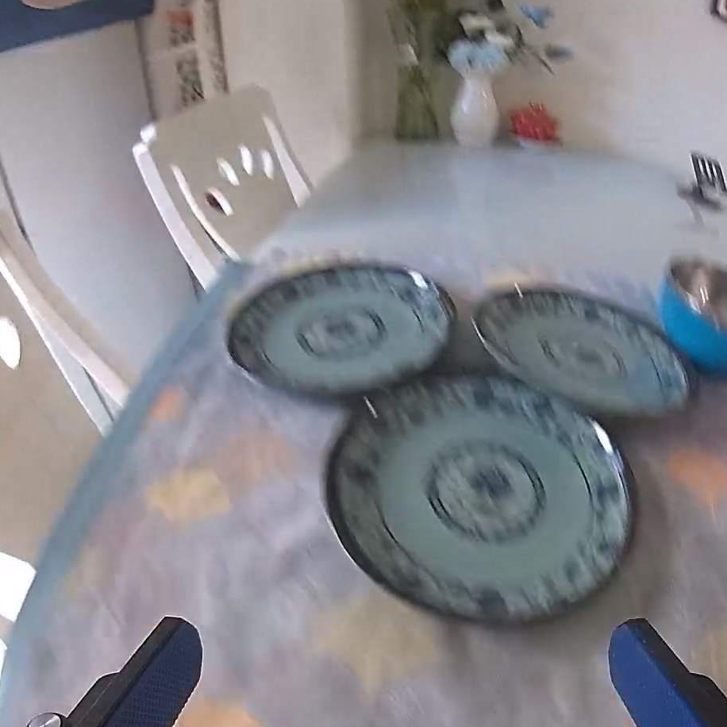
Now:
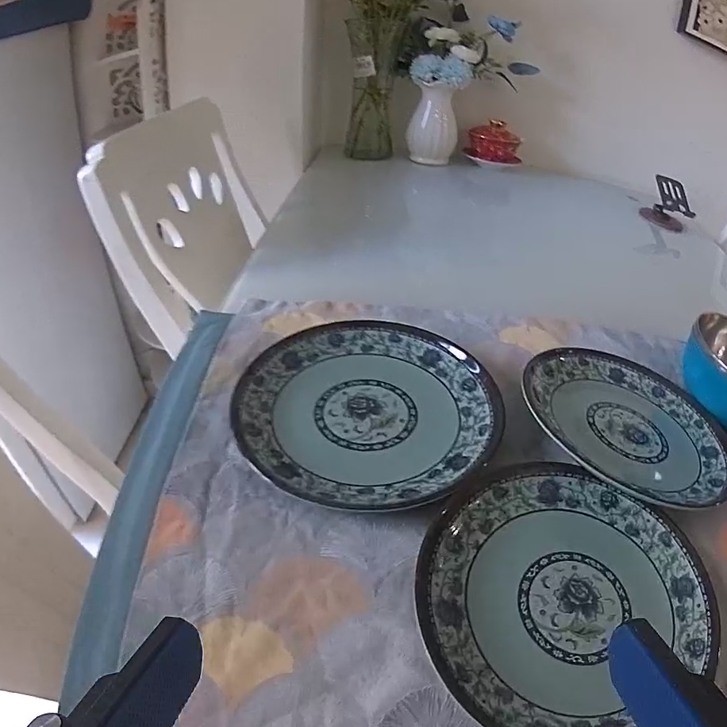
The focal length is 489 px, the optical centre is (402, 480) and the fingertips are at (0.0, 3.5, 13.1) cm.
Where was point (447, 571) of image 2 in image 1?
[368, 446]
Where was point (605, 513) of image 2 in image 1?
[538, 418]
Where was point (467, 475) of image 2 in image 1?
[408, 377]
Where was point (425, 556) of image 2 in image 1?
[344, 431]
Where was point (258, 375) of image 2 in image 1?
[258, 302]
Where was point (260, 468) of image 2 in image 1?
[244, 368]
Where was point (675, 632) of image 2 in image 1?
[589, 529]
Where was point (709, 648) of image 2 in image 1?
[622, 550]
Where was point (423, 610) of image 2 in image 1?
[331, 473]
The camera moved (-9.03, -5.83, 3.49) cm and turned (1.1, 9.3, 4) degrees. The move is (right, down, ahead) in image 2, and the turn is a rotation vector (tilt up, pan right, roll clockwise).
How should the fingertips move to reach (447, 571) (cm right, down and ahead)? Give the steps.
Match in image 1: (368, 446)
Lens distortion: small
Without the rotation = (368, 446) rotated by (-1.1, -9.3, -4) degrees = (285, 460)
Disparity in x = 285 - 447 = -162 px
Pixels from centre = 285 - 402 = -117 px
Depth = (focal length * move right - pixels from centre * move ahead) / disparity = (489 * (-9.03) - (-117) * 3.49) / (-162) = (-4415.67 - (-408.33)) / (-162) = -4007.34 / (-162) = 24.7 cm
Right of the camera = (x - centre x) * depth / focal length = (447 - 402) * 24.7 / 489 = 2.3 cm
Down from the camera = (y - centre y) * depth / focal length = (571 - 480) * 24.7 / 489 = 4.6 cm
From the fingertips = (right, down, depth) - fingertips = (2.3, 4.6, 24.7) - (0.0, 3.5, 13.1) = (2.3, 1.1, 11.6) cm
Would closing now pinch that exact spot? no
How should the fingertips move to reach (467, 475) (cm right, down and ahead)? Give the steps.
Match in image 1: (408, 377)
Lens distortion: small
Without the rotation = (408, 377) rotated by (-1.1, -9.3, -4) degrees = (321, 388)
Disparity in x = 321 - 467 = -146 px
Pixels from centre = 321 - 402 = -81 px
Depth = (focal length * move right - pixels from centre * move ahead) / disparity = (489 * (-9.03) - (-81) * 3.49) / (-146) = (-4415.67 - (-282.69)) / (-146) = -4132.98 / (-146) = 28.3 cm
Right of the camera = (x - centre x) * depth / focal length = (467 - 402) * 28.3 / 489 = 3.8 cm
Down from the camera = (y - centre y) * depth / focal length = (475 - 480) * 28.3 / 489 = -0.3 cm
From the fingertips = (right, down, depth) - fingertips = (3.8, -0.3, 28.3) - (0.0, 3.5, 13.1) = (3.8, -3.8, 15.2) cm
Would closing now pinch that exact spot? no
